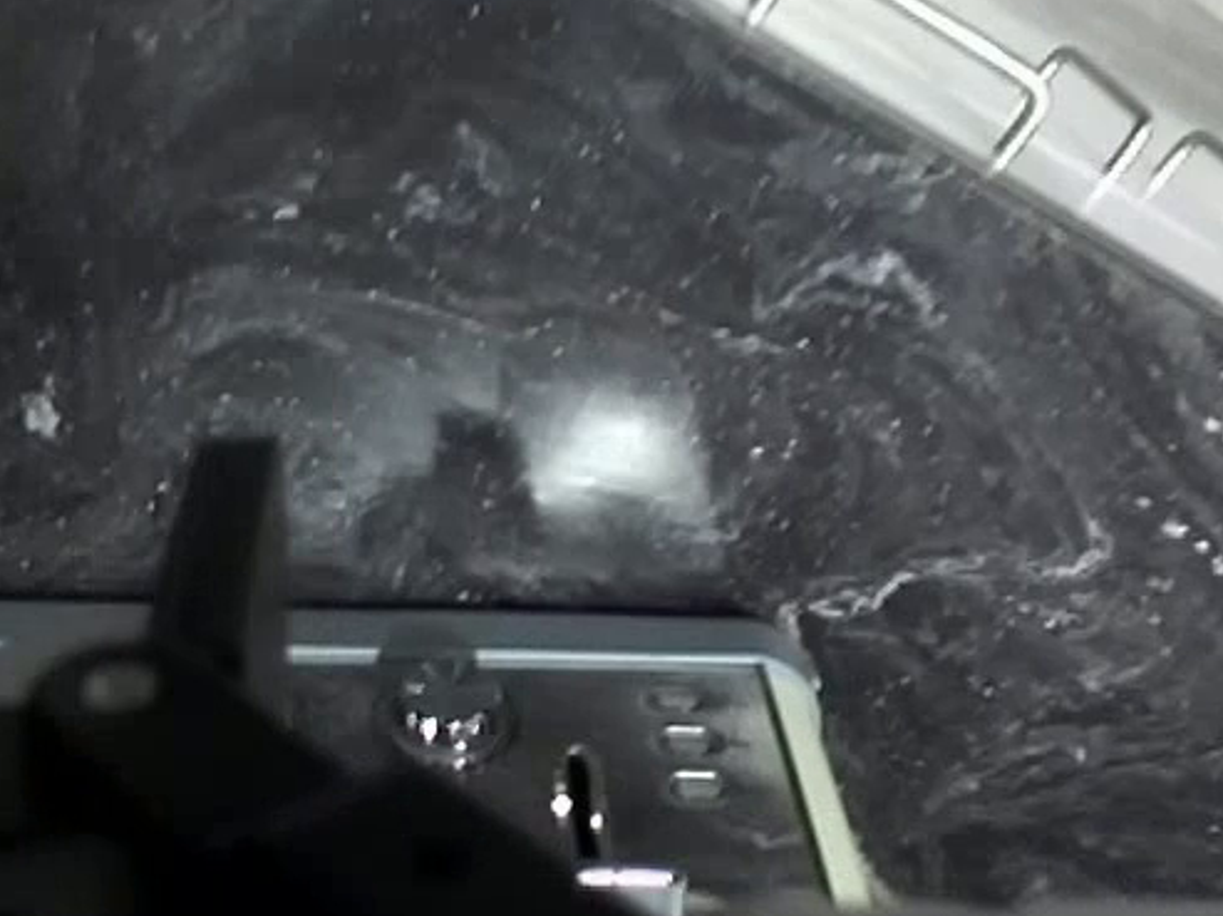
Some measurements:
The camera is 44.2 cm above the counter.
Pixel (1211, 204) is 0.0 cm above the counter.
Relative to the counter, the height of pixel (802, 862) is 9.9 cm.
